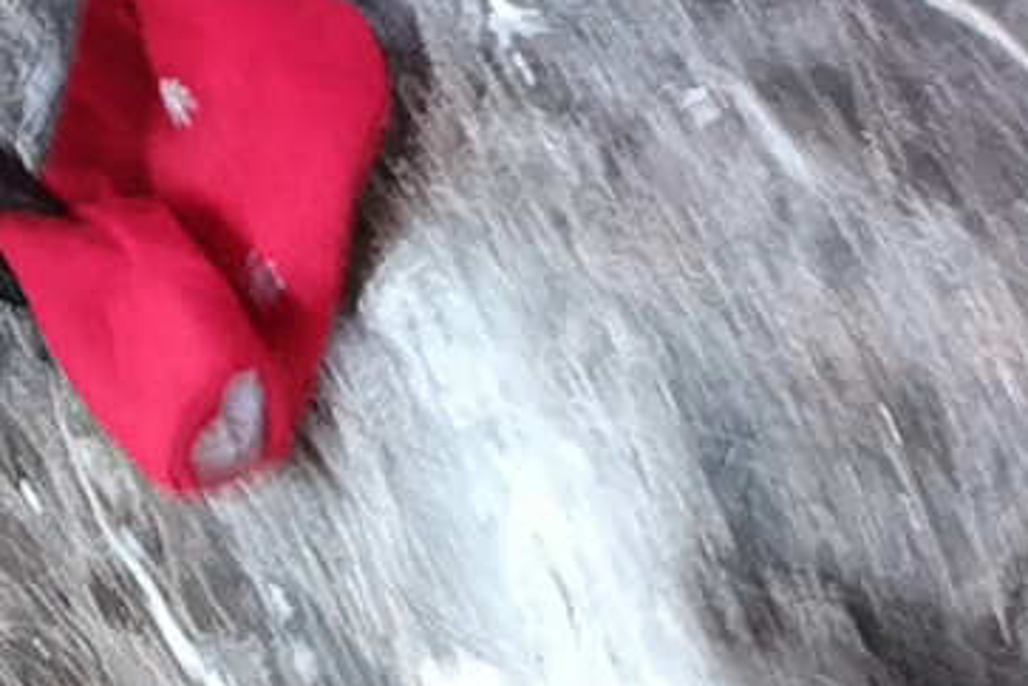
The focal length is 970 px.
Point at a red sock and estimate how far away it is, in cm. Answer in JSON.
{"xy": [219, 134], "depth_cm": 15.3}
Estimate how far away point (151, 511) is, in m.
0.183
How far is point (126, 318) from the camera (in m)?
0.147
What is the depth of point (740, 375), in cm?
12.6
